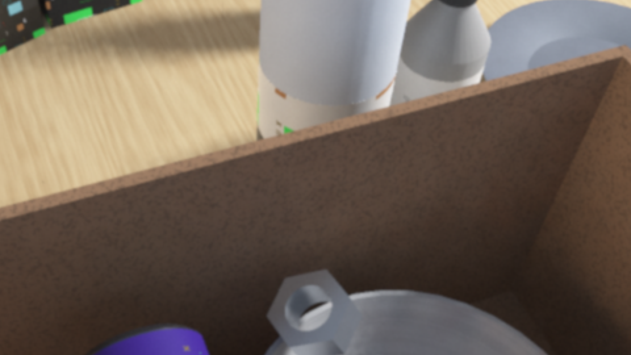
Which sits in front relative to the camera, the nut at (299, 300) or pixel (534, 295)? The nut at (299, 300) is nearer the lens.
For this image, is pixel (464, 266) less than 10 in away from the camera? No.
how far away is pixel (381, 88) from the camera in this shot Around 19.8 in.
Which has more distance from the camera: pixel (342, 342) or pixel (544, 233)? Pixel (544, 233) is further.
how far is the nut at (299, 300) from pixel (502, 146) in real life About 5.6 in apart.
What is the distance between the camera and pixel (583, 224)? That's 19.8 in.
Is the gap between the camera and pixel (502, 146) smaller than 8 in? No.
